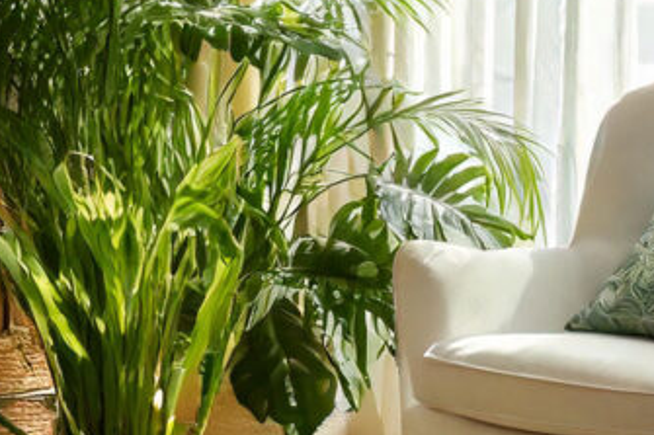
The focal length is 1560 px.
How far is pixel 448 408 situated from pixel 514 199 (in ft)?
2.38

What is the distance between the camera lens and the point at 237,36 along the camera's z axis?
281 cm

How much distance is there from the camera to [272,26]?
2.73m

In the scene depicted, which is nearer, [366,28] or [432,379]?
[432,379]

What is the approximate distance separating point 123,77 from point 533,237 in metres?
0.84

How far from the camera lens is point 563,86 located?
327cm

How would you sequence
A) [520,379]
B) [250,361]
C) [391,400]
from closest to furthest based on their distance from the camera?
[520,379] < [250,361] < [391,400]

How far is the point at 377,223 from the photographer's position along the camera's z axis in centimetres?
290

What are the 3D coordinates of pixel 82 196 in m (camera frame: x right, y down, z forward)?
(-0.38, -0.03, 2.46)

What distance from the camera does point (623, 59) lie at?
3.16m

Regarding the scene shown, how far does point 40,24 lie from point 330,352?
2.65ft

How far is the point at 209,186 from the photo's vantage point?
8.14 ft

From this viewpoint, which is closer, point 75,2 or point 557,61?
point 75,2

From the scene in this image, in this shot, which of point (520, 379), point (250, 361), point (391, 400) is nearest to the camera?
point (520, 379)

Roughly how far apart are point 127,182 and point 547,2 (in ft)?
3.70

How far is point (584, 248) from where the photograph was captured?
2.87m

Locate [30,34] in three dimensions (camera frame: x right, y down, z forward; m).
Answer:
(-0.48, -0.30, 2.54)

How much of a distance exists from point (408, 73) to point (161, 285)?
117 cm

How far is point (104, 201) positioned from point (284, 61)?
0.70 meters

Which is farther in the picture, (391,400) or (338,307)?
(391,400)

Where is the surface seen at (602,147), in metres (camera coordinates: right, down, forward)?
(0.52, -0.13, 2.96)

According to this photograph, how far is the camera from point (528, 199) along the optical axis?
3.06 m

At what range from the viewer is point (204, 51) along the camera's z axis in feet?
11.9
